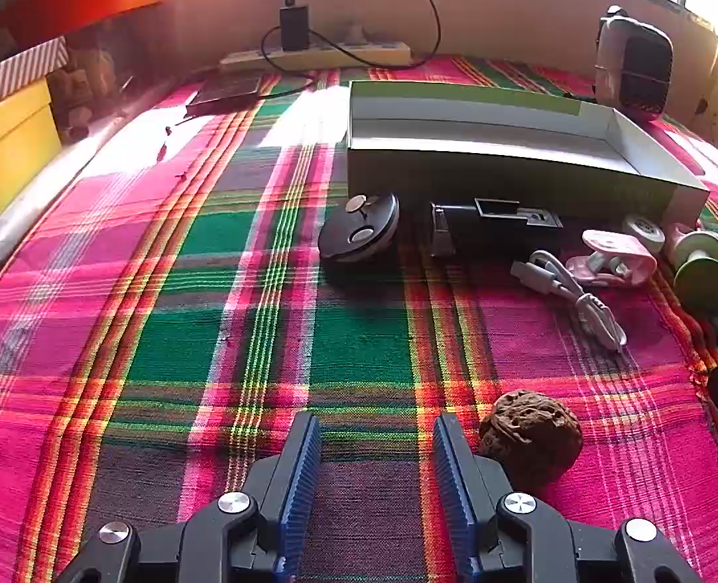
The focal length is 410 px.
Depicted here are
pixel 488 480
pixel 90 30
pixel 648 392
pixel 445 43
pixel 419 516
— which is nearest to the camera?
pixel 488 480

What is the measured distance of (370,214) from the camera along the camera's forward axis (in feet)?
0.599

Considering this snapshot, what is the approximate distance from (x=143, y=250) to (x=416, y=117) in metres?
0.235

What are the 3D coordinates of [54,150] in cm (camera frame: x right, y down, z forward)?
(-34.5, -16.6, 34.8)

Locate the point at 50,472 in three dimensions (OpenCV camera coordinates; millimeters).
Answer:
(-118, 65, 111)

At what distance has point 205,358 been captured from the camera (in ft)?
0.495

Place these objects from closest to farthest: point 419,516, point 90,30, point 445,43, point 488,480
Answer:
1. point 488,480
2. point 419,516
3. point 90,30
4. point 445,43

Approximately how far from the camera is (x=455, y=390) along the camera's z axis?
0.452 ft

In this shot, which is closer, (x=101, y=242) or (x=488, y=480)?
(x=488, y=480)

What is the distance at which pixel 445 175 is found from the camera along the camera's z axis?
0.201m

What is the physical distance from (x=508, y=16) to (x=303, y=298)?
2.113 ft

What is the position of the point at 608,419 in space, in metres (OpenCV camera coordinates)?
(0.091, 0.045, 0.123)

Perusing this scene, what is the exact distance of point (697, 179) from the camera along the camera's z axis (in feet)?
0.671

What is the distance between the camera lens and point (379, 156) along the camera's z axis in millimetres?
194

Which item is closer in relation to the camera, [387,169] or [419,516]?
[419,516]

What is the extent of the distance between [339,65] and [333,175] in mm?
331

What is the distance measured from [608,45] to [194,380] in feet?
1.725

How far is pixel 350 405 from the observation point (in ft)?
0.442

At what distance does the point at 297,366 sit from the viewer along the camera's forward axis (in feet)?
0.485

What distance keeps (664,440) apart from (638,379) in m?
0.029

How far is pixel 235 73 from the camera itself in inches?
18.53

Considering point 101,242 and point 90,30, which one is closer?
point 101,242

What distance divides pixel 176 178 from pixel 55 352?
0.156 metres
